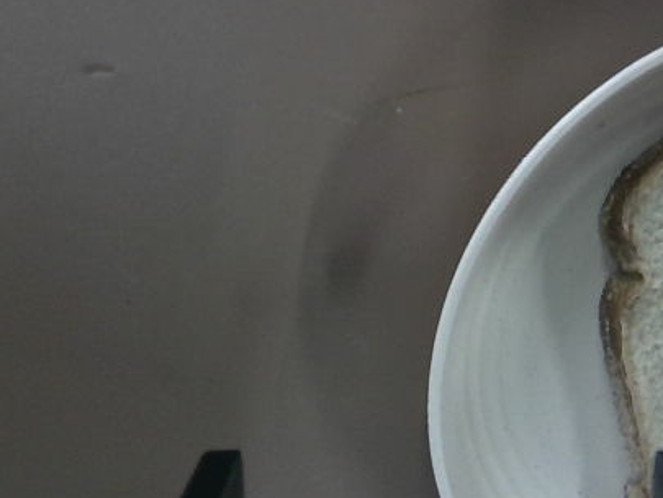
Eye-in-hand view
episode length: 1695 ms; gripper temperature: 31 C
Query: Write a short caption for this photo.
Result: Bread in a round dish
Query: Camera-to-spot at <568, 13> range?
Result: 189 mm
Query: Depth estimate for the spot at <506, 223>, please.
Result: 185 mm
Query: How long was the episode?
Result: 1695 ms
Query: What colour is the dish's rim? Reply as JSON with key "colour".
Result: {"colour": "white"}
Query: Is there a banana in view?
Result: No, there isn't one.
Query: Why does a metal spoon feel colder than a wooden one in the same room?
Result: Metal conducts heat away from your hand faster than wood does.
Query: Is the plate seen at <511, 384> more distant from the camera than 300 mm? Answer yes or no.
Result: No
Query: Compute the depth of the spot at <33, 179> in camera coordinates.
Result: 189 mm
